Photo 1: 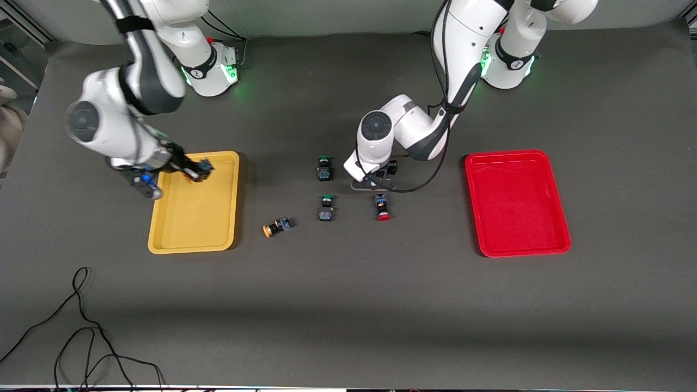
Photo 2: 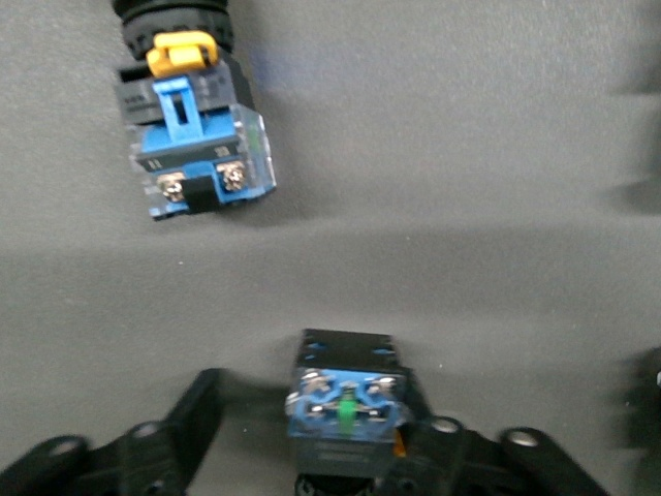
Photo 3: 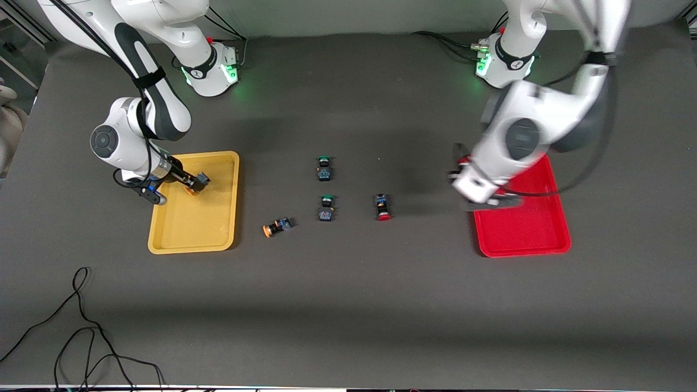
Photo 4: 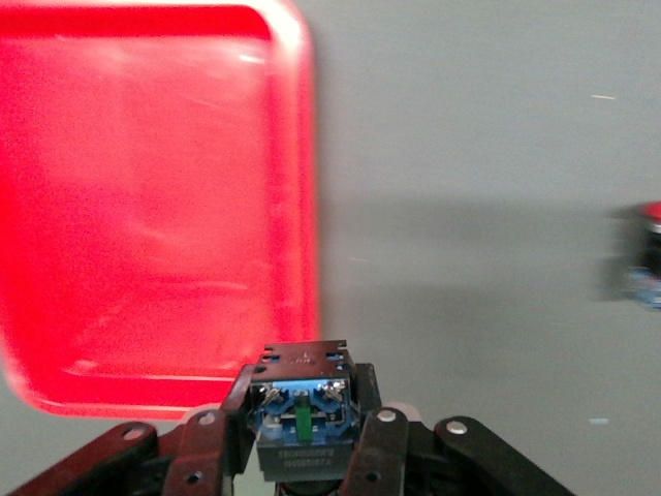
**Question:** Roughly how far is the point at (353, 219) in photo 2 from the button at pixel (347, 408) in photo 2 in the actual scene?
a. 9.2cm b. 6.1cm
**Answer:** b.

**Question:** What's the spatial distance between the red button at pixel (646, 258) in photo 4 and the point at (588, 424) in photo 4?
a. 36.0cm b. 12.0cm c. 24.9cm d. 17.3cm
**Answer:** d.

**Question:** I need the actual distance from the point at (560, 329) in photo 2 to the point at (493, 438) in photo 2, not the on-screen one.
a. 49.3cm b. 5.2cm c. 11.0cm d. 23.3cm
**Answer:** b.

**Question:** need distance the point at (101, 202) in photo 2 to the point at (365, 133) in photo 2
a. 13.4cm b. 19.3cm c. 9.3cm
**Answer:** c.

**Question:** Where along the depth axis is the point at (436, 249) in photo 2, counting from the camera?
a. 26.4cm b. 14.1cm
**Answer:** b.

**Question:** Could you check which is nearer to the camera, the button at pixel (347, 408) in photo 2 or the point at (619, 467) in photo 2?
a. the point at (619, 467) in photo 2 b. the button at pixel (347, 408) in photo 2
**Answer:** b.

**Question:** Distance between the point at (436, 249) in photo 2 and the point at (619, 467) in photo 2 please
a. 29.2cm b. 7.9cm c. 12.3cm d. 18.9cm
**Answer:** c.

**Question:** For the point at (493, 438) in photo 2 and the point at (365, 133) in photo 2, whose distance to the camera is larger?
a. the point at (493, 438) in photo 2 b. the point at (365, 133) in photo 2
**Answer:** a.

